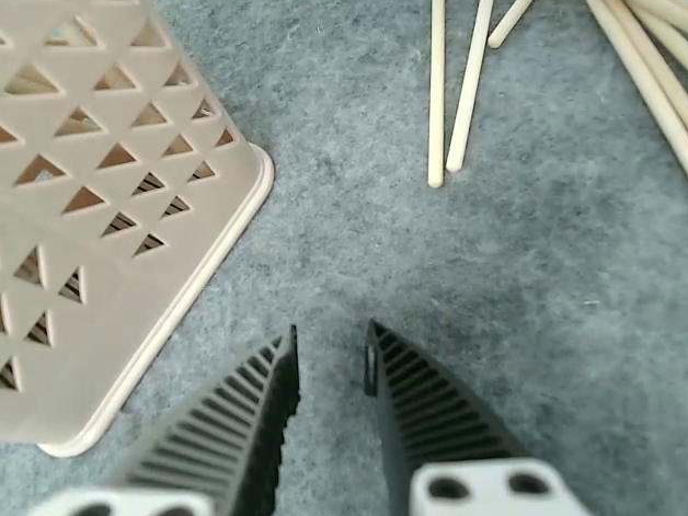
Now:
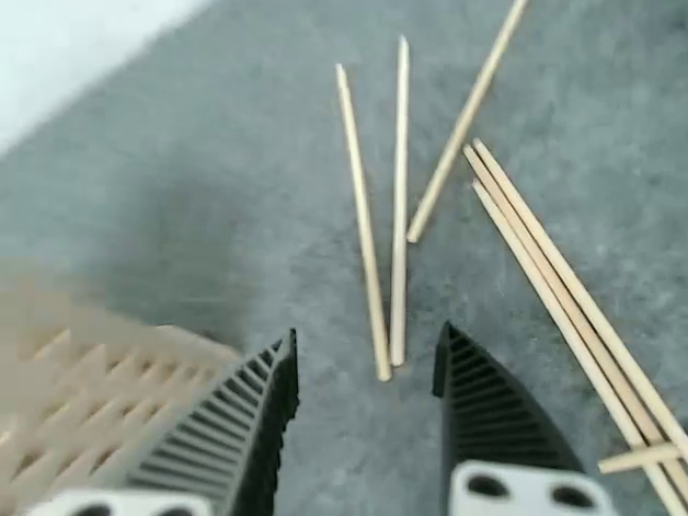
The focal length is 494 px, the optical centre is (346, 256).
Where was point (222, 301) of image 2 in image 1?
[256, 99]
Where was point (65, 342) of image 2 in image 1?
out of view
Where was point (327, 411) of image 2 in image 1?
[355, 217]
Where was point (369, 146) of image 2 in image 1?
out of view
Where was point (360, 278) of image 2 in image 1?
[423, 83]
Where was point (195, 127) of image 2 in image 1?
out of view
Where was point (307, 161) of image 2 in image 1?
out of view
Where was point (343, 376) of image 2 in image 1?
[382, 182]
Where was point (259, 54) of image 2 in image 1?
out of view
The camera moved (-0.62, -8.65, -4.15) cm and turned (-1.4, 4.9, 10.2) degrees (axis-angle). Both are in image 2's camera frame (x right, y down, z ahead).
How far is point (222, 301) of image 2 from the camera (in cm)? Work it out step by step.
Same point in image 1: (256, 99)
Lens distortion: small
Without the rotation = (256, 99) rotated by (1.4, -4.9, -10.2) degrees = (182, 105)
Shift in y = 105 - 301 = -196 px
Pixels from centre = 105 - 256 = -151 px
Depth = (focal length * move down - pixels from centre * move ahead) / shift = (494 * (-8.65) - (-151) * (-4.15)) / (-196) = (-4273.1 - 626.65) / (-196) = -4899.75 / (-196) = 25.0 cm
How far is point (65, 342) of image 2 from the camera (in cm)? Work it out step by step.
Same point in image 1: out of view, so can't triangulate
Depth ≈ 13.7 cm
